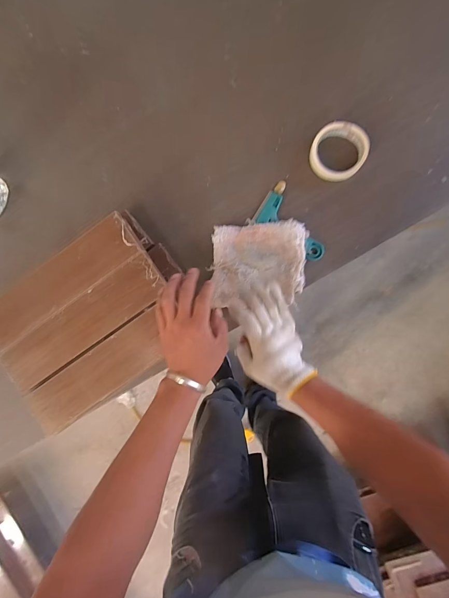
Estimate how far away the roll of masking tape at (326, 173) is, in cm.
52.9
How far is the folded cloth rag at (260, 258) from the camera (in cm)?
52.9
